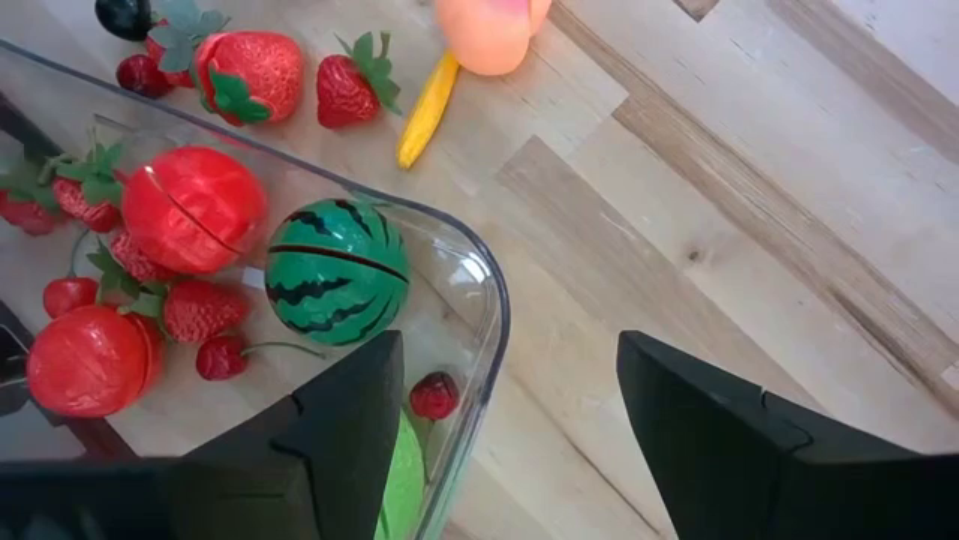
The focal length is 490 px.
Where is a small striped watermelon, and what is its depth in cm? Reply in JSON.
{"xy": [337, 263], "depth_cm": 18.8}
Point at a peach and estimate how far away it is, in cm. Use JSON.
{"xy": [490, 27], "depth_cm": 20.2}
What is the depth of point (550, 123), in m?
0.235
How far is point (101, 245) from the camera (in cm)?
24.1
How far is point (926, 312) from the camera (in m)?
0.212
